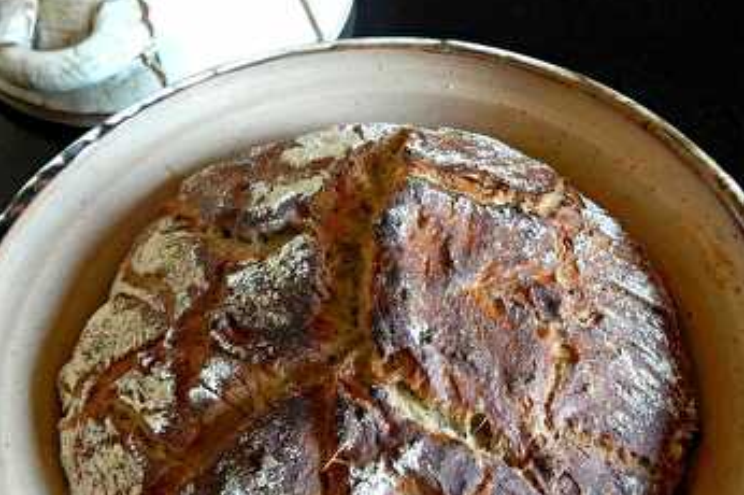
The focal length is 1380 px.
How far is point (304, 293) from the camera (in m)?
0.577
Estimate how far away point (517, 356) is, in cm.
56.6
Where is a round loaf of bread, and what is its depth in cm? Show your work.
Position in the image: (377, 405)
Edges: (63, 435), (687, 379)
Apparent span = sqrt((687 - 63)**2 + (435 - 379)**2) = 627 px
Actual span ~ 25.7 cm
Distance = focal length * actual span / apparent span = 1380 * 25.7 / 627 = 56.6 cm
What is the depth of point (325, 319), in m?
0.573
